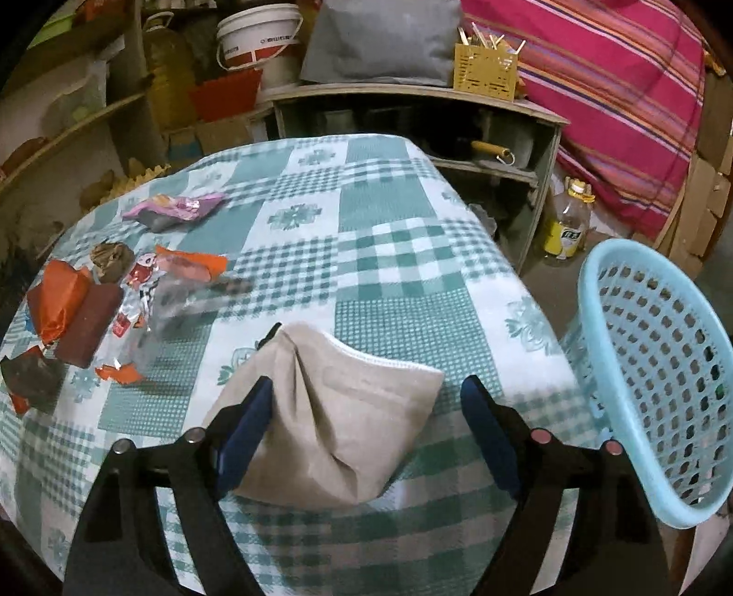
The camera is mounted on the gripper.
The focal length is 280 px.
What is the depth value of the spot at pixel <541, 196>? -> Looks like 24.9 inches.
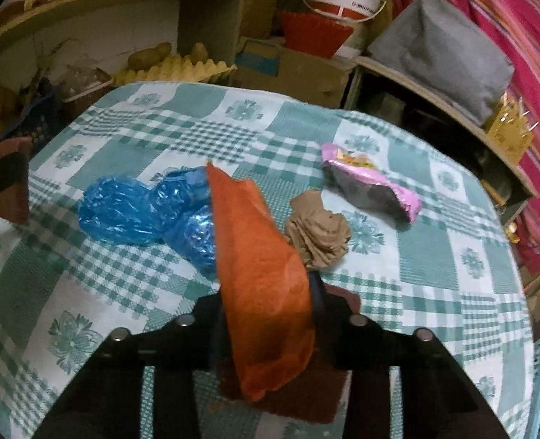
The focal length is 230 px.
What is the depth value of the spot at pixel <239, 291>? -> Looks like 3.5 inches.
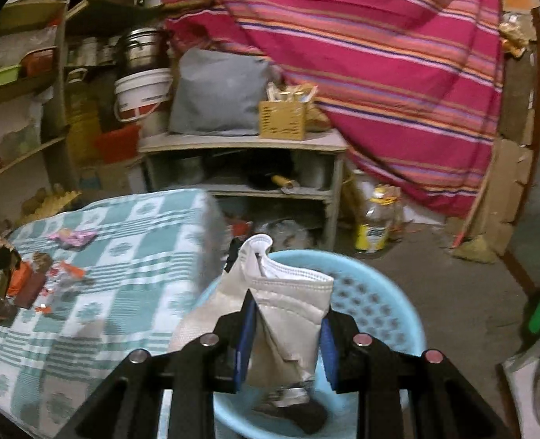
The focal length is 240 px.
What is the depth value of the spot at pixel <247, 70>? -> Looks like 29.2 inches.
